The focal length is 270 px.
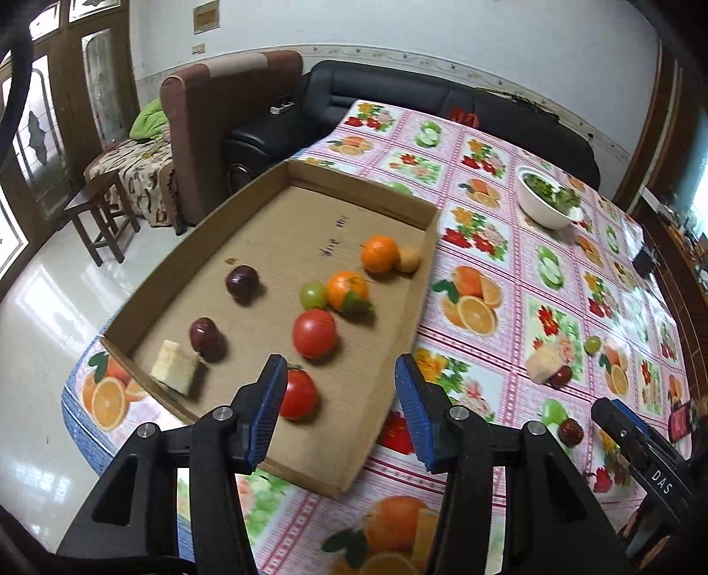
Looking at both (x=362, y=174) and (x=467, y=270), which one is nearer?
(x=467, y=270)

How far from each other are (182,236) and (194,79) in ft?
3.06

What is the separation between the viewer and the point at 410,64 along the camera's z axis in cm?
119.6

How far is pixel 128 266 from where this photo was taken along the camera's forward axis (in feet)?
4.17

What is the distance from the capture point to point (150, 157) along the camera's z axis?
1306 mm

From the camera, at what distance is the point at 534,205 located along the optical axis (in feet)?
1.13

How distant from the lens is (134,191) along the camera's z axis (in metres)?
1.31

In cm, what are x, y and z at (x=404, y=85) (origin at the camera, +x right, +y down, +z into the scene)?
(34.8, -112.3, 115.7)

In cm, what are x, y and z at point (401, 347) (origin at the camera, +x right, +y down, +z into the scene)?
(4.4, 4.1, 18.9)

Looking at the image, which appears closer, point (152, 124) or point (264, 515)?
point (264, 515)

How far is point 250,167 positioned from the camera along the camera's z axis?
1.22 metres

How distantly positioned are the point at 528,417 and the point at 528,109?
5.532ft

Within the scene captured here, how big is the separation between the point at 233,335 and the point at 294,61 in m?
1.86

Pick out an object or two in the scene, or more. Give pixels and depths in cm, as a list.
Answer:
- dark plum (205, 335): 17.9 cm
- cardboard tray (423, 283): 22.1 cm
- small yellowish fruit (407, 259): 25.6 cm
- pale banana chunk (174, 373): 15.6 cm
- green grape (313, 294): 21.5 cm

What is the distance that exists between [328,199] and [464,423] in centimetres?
31.3

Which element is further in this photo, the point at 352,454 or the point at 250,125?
the point at 250,125

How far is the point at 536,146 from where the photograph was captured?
1.05m

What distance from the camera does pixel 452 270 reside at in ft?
0.93
